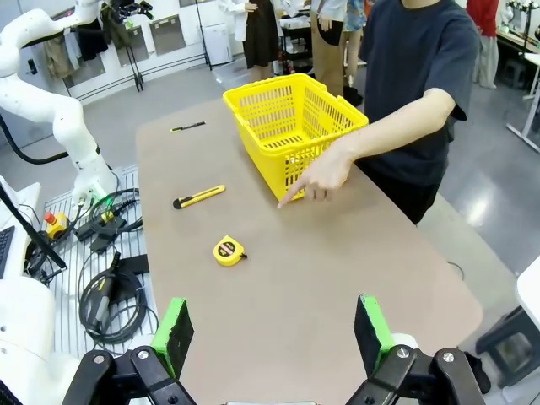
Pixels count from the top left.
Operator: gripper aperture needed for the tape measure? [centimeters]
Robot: Approx. 6.3 cm
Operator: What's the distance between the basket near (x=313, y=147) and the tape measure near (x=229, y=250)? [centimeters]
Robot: Approx. 27.6 cm
